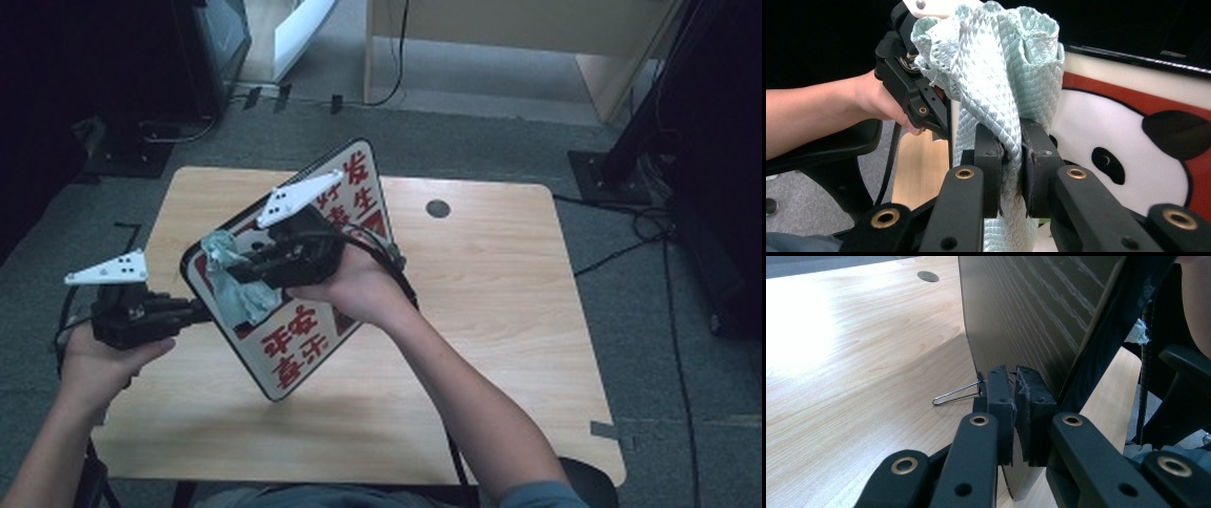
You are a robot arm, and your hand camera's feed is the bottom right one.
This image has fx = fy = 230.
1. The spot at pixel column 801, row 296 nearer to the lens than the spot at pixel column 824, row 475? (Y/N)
N
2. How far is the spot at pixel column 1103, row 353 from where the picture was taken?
Roughly 72 millimeters
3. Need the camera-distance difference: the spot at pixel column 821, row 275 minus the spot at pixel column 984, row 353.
Roughly 112 millimeters
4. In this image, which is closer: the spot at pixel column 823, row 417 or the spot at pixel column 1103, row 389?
The spot at pixel column 823, row 417
